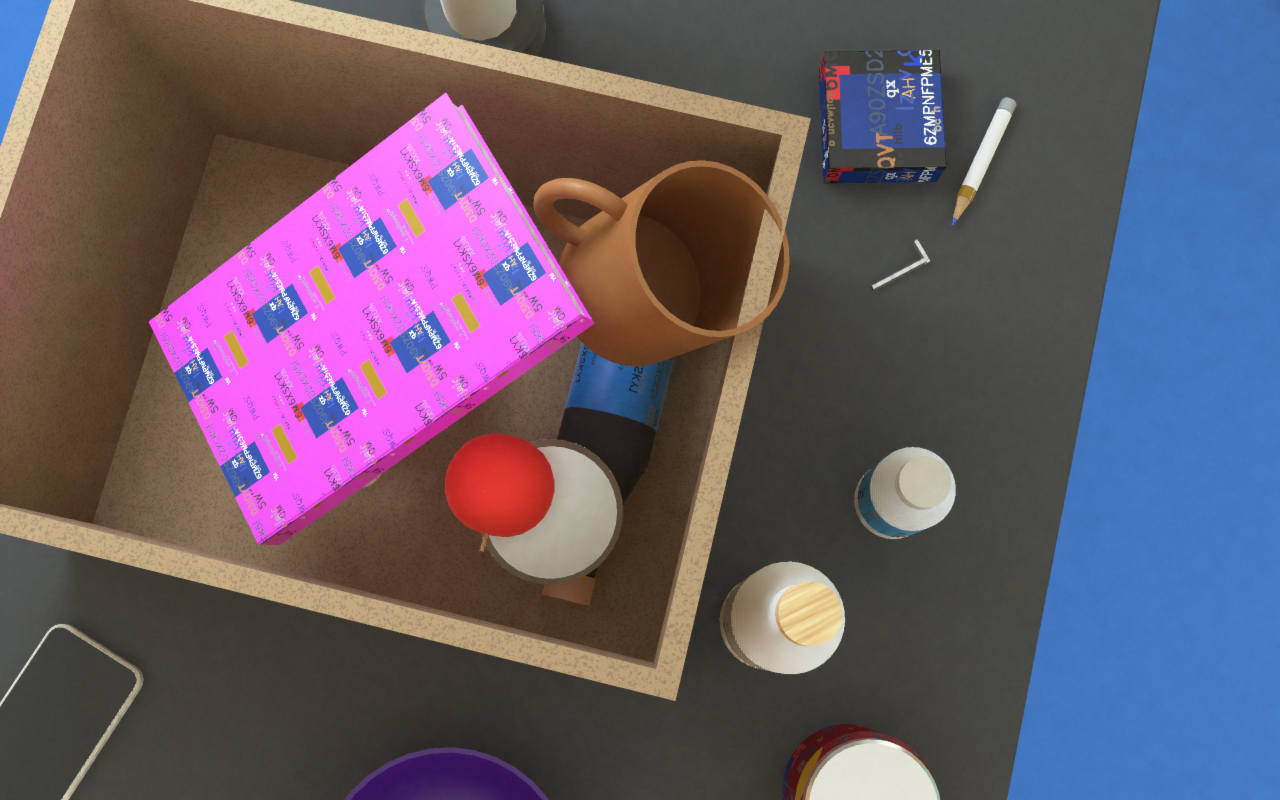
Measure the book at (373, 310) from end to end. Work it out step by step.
True span ≈ 21.2 cm
Edge pixels: (203, 431), (522, 206)
Apparent span = √((522 − 203)² + (431 − 206)²) = 390 px
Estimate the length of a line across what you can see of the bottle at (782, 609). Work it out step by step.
True span ≈ 5.7 cm
Edge pixels: (782, 562), (782, 672)
Apparent span = 672 − 562 = 110 px
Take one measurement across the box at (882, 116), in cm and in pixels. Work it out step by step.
True span ≈ 8.8 cm
Edge pixels: (881, 51), (884, 182)
Apparent span = √((884 − 881)² + (182 − 51)²) = 131 px
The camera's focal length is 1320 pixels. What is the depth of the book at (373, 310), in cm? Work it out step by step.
Depth = focal length × true span / apparent span = 1320 × 21.2 / 390 = 71.8 cm
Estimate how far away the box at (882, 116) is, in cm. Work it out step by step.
Depth = focal length × true span / apparent span = 1320 × 8.8 / 131 = 88.7 cm
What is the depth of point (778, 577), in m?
0.691
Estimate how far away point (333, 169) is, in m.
0.900
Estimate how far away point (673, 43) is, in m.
0.919
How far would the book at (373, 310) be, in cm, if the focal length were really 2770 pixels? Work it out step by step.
Depth = focal length × true span / apparent span = 2770 × 21.2 / 390 = 150.6 cm
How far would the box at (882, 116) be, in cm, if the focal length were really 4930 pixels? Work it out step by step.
Depth = focal length × true span / apparent span = 4930 × 8.8 / 131 = 331.2 cm
